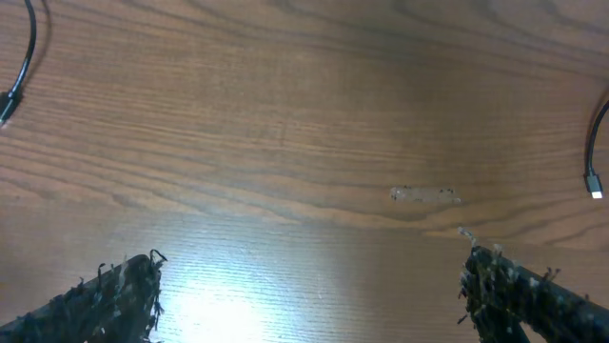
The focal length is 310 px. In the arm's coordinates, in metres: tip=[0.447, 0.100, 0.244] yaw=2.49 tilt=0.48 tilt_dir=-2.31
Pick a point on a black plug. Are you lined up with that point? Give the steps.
Black plug: at (13, 99)
Spot straight below the gripper: (293, 213)
Error right in the image ≈ -0.302 m
Error up in the image ≈ 0.122 m
Image right, in the arm's axes = (cos(yaw), sin(yaw)) = (cos(2.49), sin(2.49)) = (-0.795, 0.606)
Image up, in the arm's axes = (-sin(yaw), cos(yaw)) = (-0.606, -0.795)
Move = error right · image right + error up · image up = -0.302 · (-0.795, 0.606) + 0.122 · (-0.606, -0.795) = (0.166, -0.280) m
New position = tip + move = (0.447, 0.100) + (0.166, -0.280) = (0.613, -0.180) m
Distance to move = √(0.166² + (-0.280)²) = 0.326 m
Lined up (within 0.02 m)? 0.326 ≥ 0.02, so no
